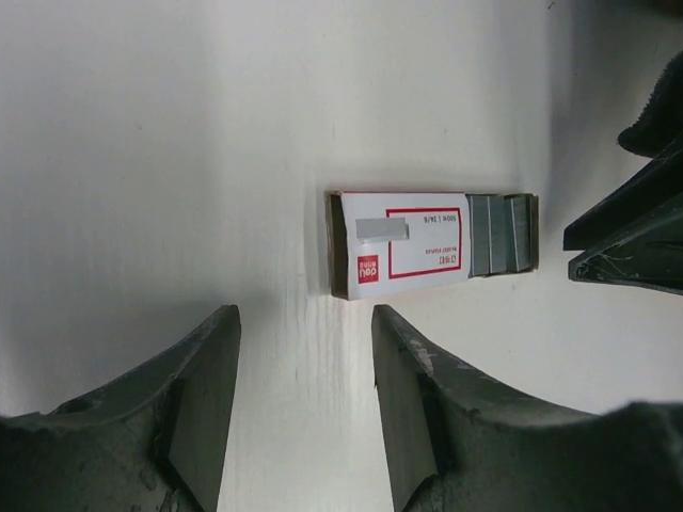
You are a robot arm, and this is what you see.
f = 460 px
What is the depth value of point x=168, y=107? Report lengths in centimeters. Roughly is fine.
~14 cm.
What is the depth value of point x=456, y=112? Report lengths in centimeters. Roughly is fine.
~22 cm.
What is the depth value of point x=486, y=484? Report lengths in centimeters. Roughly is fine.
~6 cm.
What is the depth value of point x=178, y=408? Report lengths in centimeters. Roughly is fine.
~8 cm.
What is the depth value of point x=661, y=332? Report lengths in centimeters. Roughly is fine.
~36 cm.
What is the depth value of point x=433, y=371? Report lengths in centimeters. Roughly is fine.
~9 cm.
